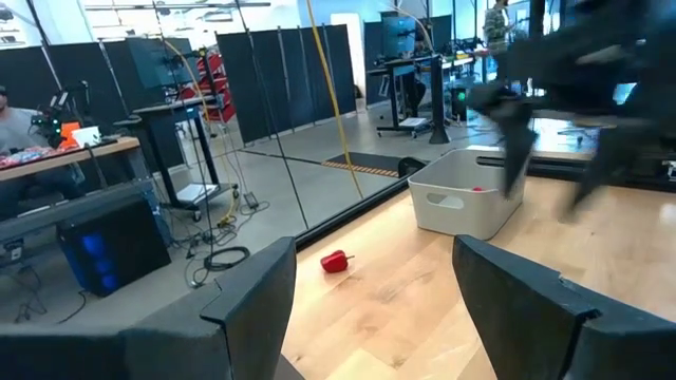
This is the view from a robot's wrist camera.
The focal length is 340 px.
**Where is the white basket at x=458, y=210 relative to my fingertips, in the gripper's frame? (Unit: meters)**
right: 0.160 meters, down: 0.138 meters and forward: 0.364 meters

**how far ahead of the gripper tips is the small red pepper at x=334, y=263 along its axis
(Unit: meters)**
about 0.326 meters

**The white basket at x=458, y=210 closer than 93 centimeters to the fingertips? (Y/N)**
Y

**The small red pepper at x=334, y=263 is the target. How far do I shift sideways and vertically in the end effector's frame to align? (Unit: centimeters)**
left: 2.1 centimeters and down: 20.3 centimeters

